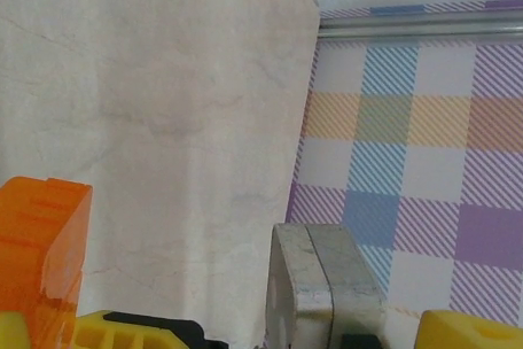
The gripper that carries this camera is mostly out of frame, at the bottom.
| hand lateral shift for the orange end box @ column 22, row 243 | Left: 0.044 m. |
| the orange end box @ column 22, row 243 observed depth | 0.098 m. |
